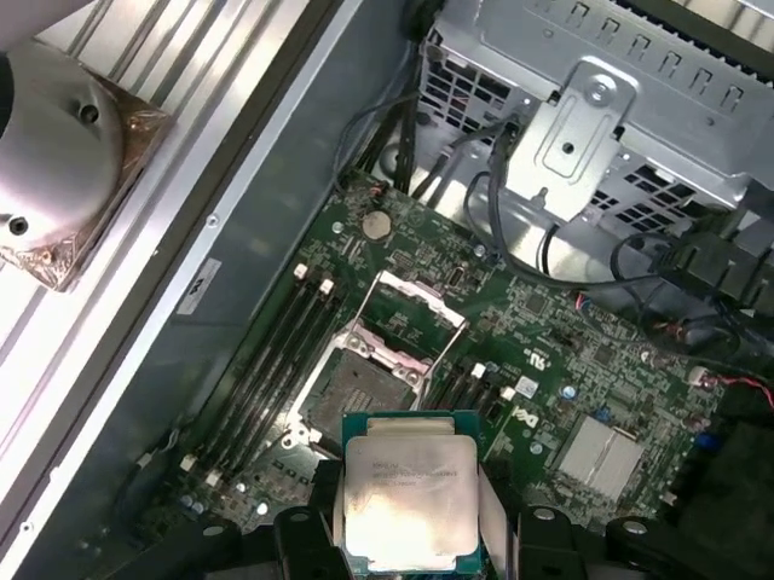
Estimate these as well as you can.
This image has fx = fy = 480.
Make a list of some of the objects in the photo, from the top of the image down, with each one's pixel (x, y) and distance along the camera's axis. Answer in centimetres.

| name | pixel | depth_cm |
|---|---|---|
| silver metal cylinder | [61, 145] | 30.7 |
| black cable | [498, 158] | 26.8 |
| black cable | [405, 158] | 34.9 |
| black cable | [471, 190] | 34.4 |
| black cable | [554, 228] | 33.8 |
| black memory slot | [301, 297] | 33.2 |
| green motherboard | [386, 301] | 33.4 |
| black memory slot | [288, 344] | 33.2 |
| black memory slot | [304, 360] | 32.7 |

